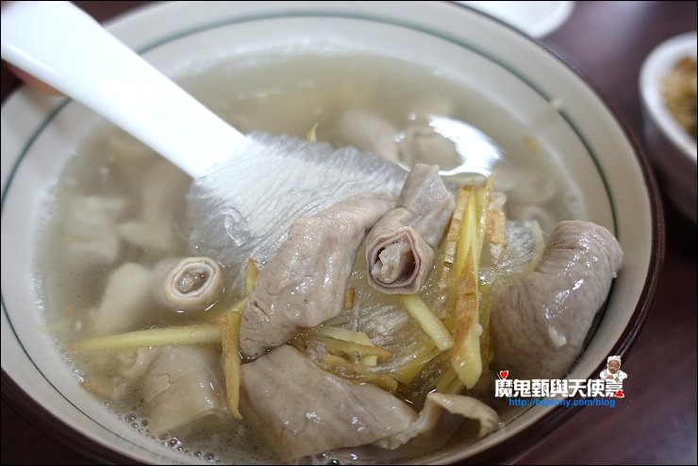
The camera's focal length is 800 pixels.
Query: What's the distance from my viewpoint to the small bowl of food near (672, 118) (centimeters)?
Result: That's 24.3 centimeters.
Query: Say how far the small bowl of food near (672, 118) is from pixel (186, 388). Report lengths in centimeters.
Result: I get 16.3 centimeters.
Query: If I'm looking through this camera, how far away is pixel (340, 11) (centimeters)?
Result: About 27.1 centimeters from the camera.
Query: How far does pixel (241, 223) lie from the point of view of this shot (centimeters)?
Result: Its depth is about 21.4 centimeters.
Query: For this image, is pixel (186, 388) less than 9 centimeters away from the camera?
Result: no
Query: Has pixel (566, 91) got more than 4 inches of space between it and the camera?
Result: yes
